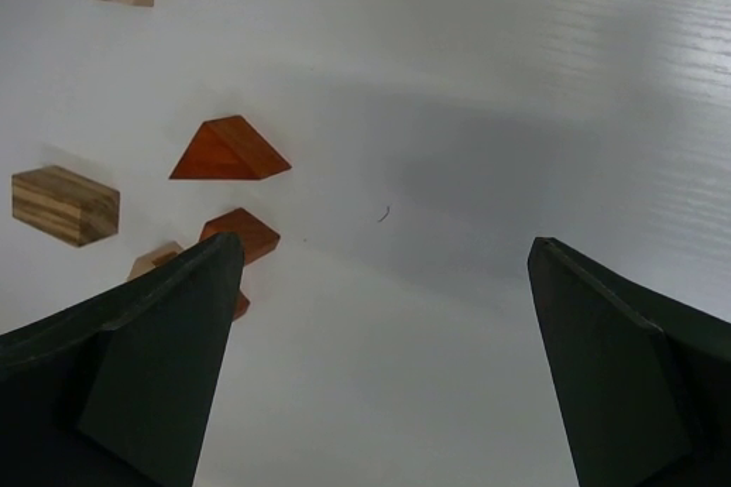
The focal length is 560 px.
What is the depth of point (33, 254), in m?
0.393
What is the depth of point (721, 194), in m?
0.214
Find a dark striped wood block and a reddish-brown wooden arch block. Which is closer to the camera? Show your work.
Dark striped wood block: at (59, 202), depth: about 32.6 cm
Reddish-brown wooden arch block: at (229, 150), depth: about 26.8 cm
Depths: 26.8 < 32.6
Answer: reddish-brown wooden arch block
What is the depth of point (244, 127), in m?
0.289
